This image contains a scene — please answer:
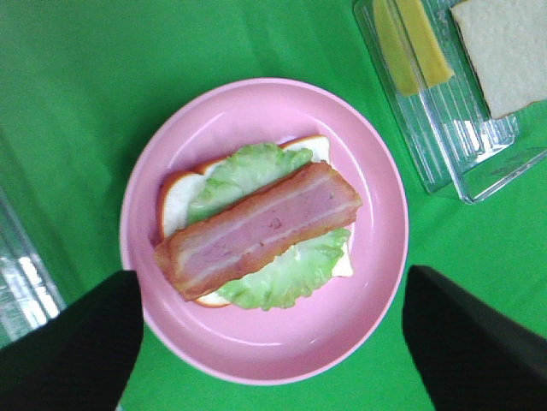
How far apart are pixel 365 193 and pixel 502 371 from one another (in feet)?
0.877

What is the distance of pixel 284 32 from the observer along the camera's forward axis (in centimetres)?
32.0

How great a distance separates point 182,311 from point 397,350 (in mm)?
191

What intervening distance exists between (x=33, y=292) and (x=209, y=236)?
0.371 ft

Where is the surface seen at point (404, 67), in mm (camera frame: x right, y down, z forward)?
(104, -93, 332)

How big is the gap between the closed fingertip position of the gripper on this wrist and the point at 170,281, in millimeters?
166

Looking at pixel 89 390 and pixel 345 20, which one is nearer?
pixel 89 390

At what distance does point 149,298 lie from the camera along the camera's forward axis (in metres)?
0.267

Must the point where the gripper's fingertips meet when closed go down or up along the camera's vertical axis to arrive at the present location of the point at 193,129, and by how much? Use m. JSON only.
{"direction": "up", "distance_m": 0.070}

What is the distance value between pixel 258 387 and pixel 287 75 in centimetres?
23.6

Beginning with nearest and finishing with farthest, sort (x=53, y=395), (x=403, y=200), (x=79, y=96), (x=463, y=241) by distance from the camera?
(x=53, y=395) < (x=79, y=96) < (x=403, y=200) < (x=463, y=241)

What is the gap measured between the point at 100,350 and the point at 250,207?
0.620 ft

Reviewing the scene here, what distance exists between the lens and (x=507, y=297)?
40.8cm

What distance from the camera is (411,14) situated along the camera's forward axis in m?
0.292

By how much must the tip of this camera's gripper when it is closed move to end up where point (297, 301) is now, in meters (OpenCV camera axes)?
(0.020, 0.057, 0.204)

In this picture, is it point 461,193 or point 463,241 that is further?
point 463,241

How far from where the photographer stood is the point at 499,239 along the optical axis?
40.6cm

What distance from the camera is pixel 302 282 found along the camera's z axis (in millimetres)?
303

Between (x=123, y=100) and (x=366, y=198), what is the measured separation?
7.69 inches

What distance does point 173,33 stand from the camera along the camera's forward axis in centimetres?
28.9

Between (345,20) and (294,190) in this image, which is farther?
(345,20)

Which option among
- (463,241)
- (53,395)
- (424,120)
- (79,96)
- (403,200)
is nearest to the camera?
(53,395)

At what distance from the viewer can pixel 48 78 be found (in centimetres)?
26.2

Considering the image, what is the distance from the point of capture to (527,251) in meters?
0.419

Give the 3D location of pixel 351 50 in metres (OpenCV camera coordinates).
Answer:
(0.065, -0.111, 0.344)

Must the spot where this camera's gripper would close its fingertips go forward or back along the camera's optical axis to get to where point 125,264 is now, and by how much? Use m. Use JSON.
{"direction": "forward", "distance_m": 0.133}

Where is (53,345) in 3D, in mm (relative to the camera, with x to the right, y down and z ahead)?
(-41, 30, 79)
